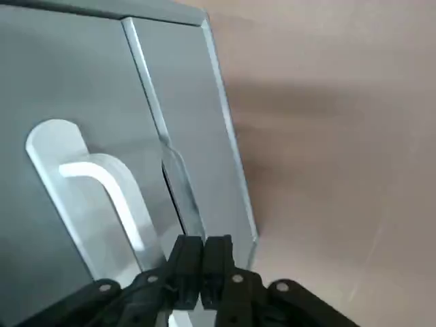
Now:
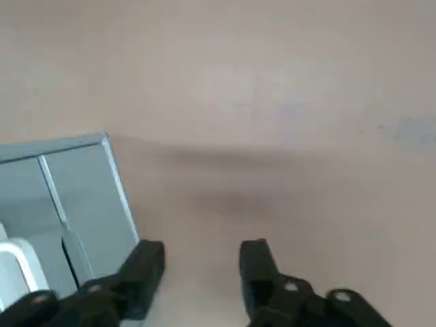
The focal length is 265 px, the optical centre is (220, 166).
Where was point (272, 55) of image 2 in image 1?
out of view
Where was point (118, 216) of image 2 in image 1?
[221, 136]
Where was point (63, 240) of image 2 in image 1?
[162, 162]
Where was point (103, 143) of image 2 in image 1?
[203, 26]
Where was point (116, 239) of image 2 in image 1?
[220, 167]
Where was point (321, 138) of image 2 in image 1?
out of view
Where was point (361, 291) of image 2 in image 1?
out of view
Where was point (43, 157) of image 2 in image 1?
[130, 21]
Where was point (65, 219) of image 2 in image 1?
[165, 131]
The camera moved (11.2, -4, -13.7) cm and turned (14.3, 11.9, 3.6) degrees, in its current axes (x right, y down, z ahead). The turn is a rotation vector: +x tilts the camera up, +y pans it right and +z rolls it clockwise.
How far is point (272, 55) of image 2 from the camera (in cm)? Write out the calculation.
Same point in image 1: out of view, so can't triangulate
Depth by eye: about 43.6 cm
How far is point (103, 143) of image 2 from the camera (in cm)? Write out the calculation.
Same point in image 1: (203, 26)
Lens distortion: small
With the camera's turn undone = (203, 26) rotated by (-14.3, -11.9, -3.6) degrees = (144, 102)
Disparity in x = 144 - 103 = 41 px
Pixels from centre = 144 - 220 = -76 px
Depth = (focal length * move right - pixels from centre * move ahead) / disparity = (265 * 11.2 - (-76) * (-13.7)) / 41 = (2968 - 1041.2) / 41 = 1926.8 / 41 = 47.0 cm
